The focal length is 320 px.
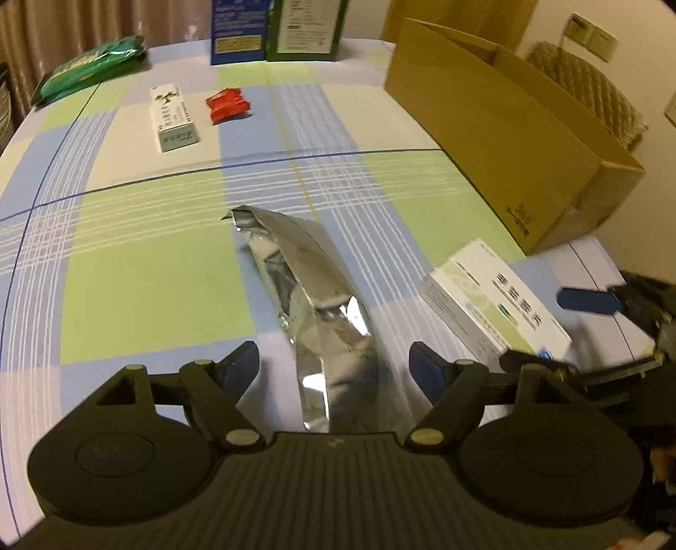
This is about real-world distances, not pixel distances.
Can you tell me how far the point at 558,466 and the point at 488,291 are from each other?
184 millimetres

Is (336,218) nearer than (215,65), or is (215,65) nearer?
(336,218)

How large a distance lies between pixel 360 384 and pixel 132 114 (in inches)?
16.06

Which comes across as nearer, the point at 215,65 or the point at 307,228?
the point at 307,228

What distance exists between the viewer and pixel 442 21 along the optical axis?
59.2 centimetres

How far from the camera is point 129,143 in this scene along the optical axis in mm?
274

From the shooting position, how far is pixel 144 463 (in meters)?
0.04

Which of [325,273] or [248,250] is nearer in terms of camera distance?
[325,273]

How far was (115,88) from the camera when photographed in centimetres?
33.9

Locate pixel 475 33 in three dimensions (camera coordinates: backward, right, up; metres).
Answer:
(-0.645, 0.399, 0.677)

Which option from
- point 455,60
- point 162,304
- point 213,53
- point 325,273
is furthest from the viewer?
point 213,53

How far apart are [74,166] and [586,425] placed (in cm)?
42.5

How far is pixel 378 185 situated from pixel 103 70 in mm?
491

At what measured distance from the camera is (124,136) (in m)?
0.28

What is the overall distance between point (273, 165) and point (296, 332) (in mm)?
203

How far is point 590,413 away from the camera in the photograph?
5.4 cm

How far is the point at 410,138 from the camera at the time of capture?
36.1cm

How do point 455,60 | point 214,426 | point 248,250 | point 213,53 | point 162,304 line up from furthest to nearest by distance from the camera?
1. point 213,53
2. point 455,60
3. point 248,250
4. point 162,304
5. point 214,426

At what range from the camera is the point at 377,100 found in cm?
40.3

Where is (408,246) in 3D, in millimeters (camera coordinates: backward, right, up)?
(-258, 61, 20)

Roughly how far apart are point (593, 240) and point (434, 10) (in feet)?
2.17

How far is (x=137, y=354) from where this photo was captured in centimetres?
16.7

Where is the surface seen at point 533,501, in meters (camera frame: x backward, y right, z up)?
(-0.036, 0.034, -0.040)
